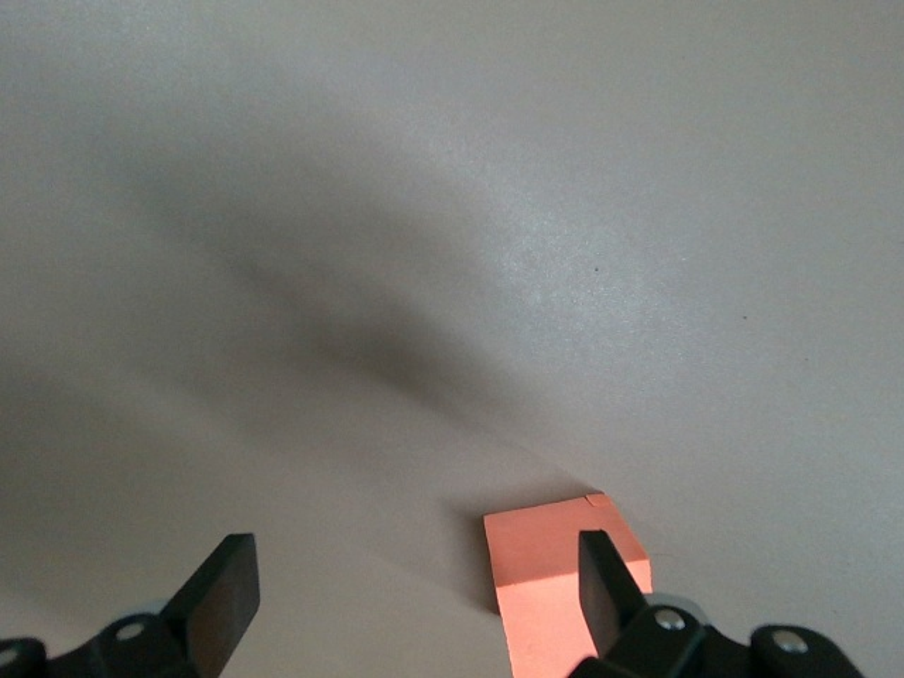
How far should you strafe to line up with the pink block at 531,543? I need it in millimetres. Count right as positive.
45

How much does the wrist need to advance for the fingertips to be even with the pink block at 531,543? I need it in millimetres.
71

